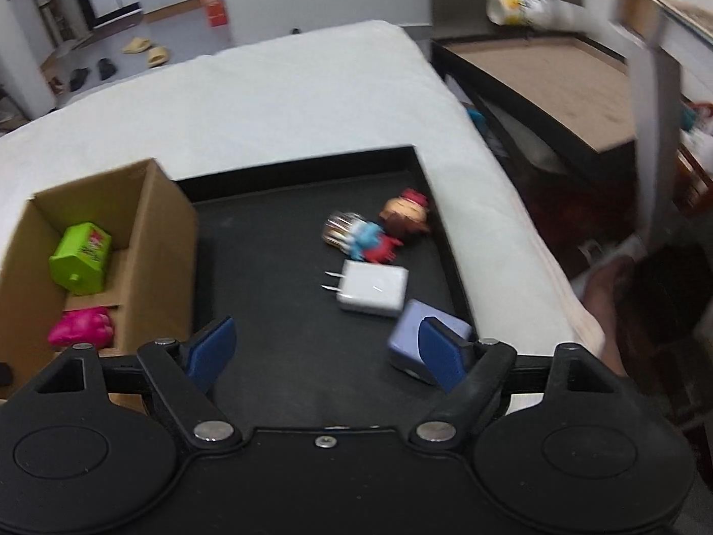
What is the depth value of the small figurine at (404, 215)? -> 0.288 meters.
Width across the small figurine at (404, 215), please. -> 0.039 meters.
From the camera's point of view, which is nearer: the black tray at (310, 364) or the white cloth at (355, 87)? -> The black tray.
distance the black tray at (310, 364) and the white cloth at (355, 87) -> 0.347 meters.
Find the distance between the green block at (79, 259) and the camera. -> 0.264 meters.
